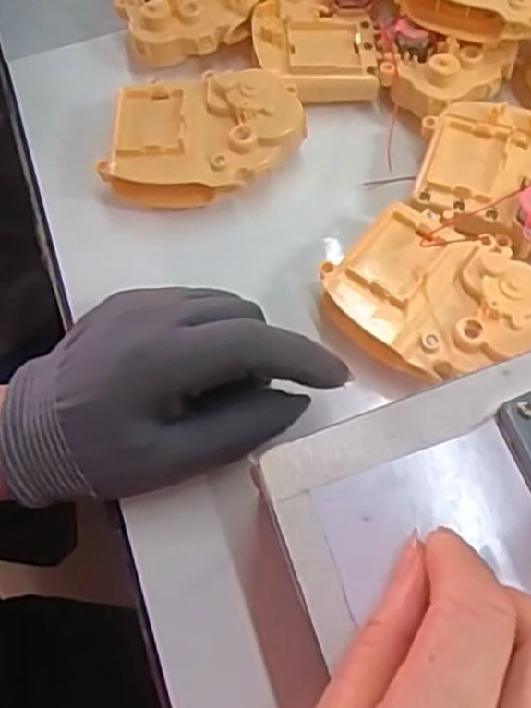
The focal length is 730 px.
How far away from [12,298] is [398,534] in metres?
0.528

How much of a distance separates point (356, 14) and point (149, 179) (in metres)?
0.151

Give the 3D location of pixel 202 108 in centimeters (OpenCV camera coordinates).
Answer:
(-3.2, -12.6, 36.5)

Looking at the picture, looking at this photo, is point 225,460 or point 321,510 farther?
point 225,460

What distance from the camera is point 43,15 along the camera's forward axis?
44.1 centimetres

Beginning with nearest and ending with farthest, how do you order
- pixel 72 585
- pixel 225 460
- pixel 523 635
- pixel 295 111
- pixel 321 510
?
1. pixel 523 635
2. pixel 321 510
3. pixel 225 460
4. pixel 295 111
5. pixel 72 585

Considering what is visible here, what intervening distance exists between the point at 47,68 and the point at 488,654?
38.7 centimetres

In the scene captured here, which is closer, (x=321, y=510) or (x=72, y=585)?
(x=321, y=510)

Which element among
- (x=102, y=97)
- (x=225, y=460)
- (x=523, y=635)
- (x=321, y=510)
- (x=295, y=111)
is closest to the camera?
(x=523, y=635)

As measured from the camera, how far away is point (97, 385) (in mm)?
285

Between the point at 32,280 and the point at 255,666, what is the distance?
464 mm

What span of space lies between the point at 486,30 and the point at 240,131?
13.9 cm

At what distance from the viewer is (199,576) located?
1.014 ft

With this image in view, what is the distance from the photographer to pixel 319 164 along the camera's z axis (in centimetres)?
38.5

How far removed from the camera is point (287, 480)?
0.828 ft

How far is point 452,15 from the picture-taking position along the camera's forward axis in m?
0.353

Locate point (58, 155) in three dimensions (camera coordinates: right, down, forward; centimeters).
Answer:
(-11.2, -10.9, 39.8)

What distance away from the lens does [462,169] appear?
344 millimetres

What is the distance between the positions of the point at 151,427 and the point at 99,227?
0.141 metres

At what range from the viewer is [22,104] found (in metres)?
0.418

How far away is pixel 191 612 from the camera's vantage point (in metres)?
0.306

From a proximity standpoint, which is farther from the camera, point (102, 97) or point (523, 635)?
point (102, 97)

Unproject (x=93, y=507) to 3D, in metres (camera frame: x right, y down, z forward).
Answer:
(-0.114, 0.101, 0.516)
